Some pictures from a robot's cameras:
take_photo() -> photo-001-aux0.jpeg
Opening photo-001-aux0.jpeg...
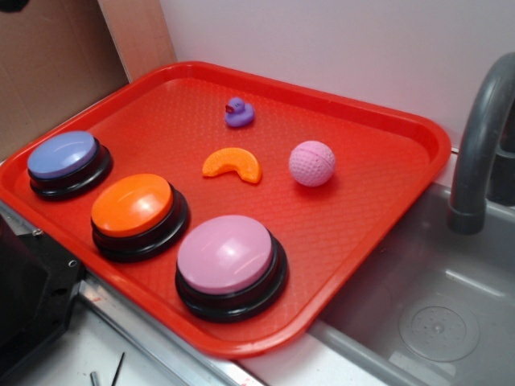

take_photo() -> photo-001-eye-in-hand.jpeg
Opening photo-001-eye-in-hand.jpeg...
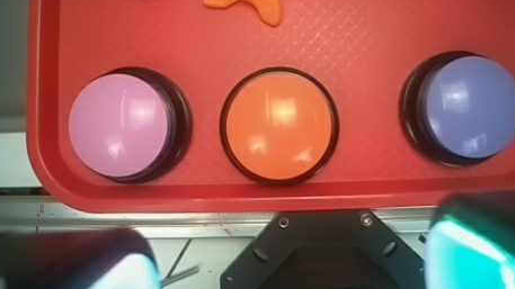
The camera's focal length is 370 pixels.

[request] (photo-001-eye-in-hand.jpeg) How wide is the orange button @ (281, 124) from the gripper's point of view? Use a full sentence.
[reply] The physical width of the orange button @ (281, 124) comes out to 0.079 meters.
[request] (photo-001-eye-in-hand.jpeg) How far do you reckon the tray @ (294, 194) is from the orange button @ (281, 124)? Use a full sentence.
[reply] As the crow flies, the tray @ (294, 194) to the orange button @ (281, 124) is 0.058 meters.
